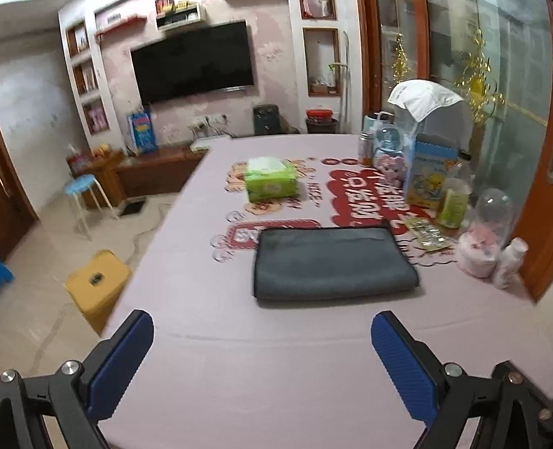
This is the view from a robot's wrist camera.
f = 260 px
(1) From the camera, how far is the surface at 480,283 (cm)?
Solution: 40.9
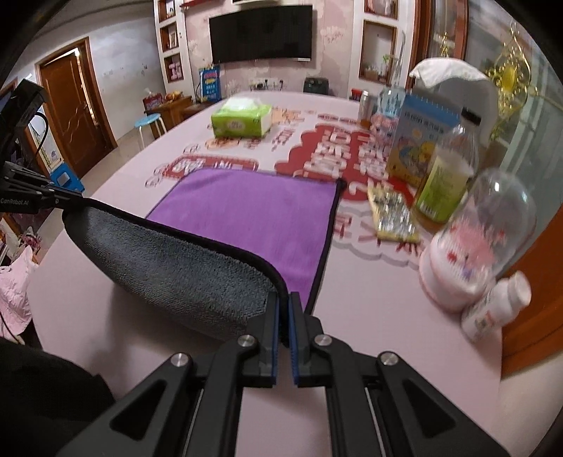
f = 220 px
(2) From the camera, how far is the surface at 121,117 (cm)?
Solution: 230.7
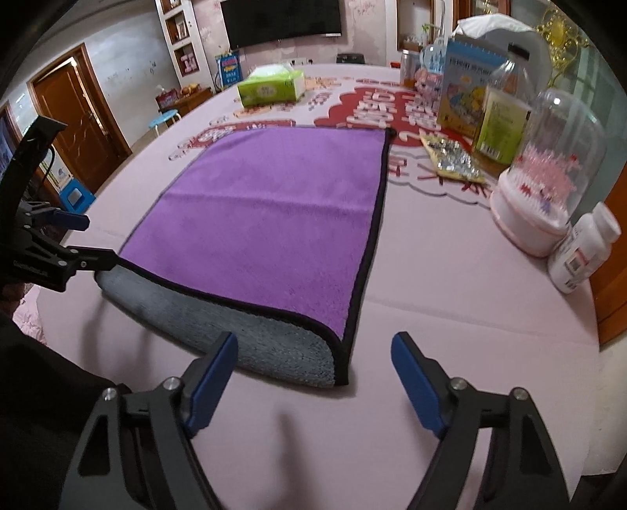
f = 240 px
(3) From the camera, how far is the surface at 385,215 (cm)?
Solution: 22.4
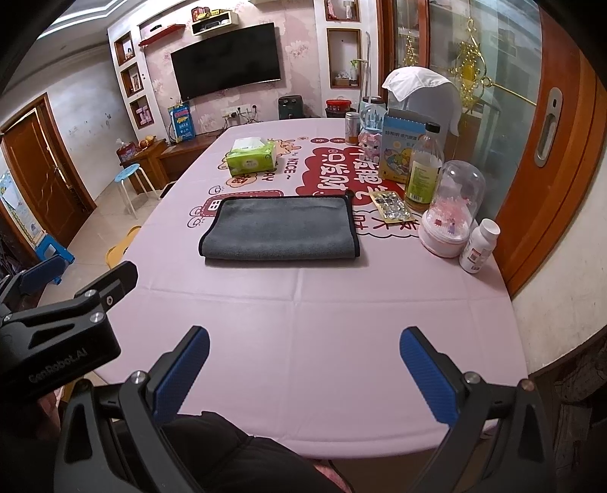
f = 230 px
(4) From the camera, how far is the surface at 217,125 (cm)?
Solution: 211.9
